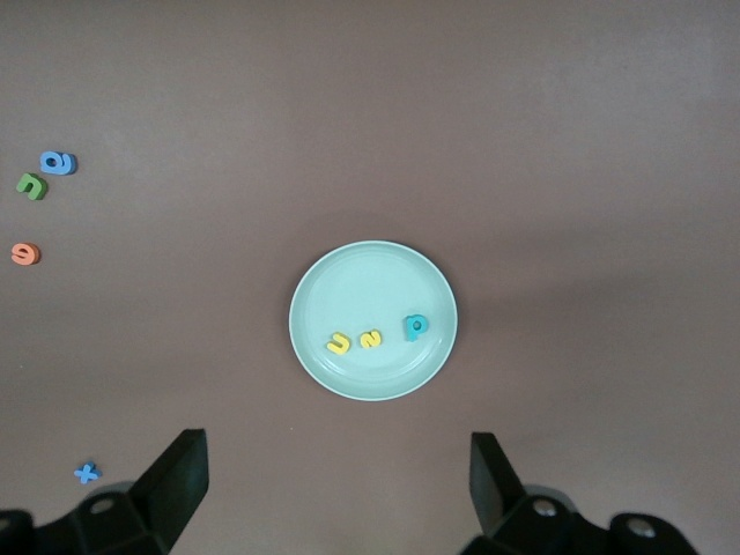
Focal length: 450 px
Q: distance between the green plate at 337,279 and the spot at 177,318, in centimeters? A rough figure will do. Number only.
20
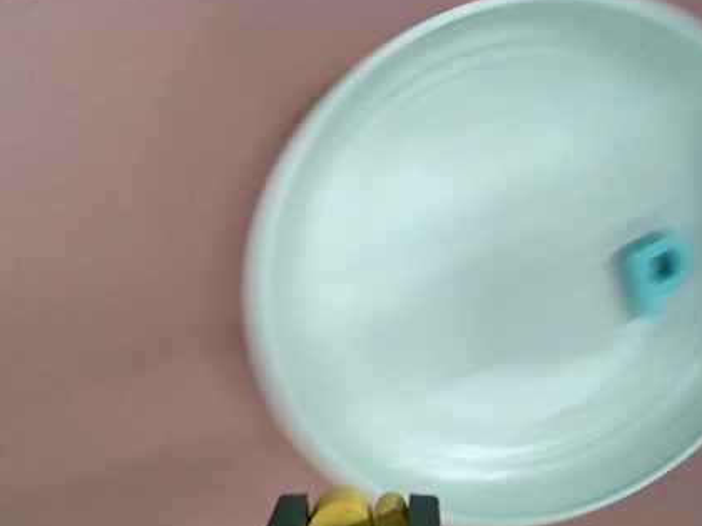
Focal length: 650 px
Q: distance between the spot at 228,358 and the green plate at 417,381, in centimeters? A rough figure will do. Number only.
7
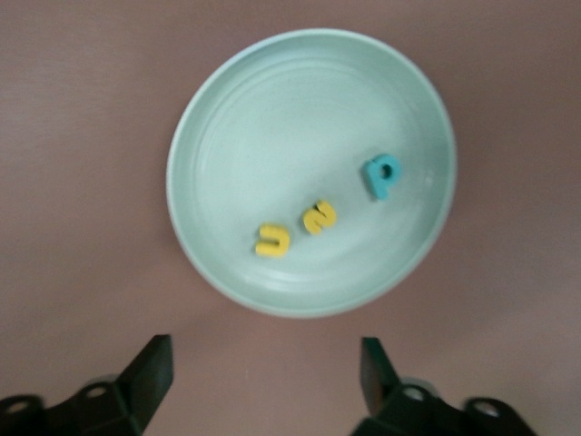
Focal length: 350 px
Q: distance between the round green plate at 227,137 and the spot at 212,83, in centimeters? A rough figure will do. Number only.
4
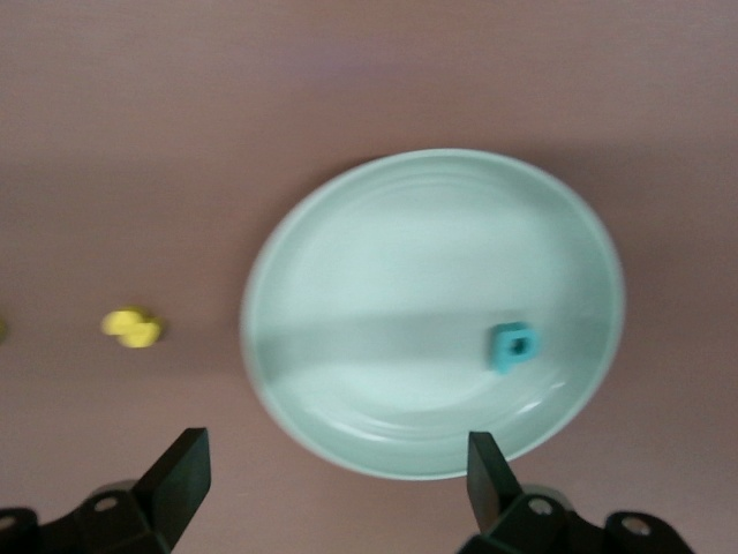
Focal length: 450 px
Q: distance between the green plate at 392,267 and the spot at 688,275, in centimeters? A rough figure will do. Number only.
17
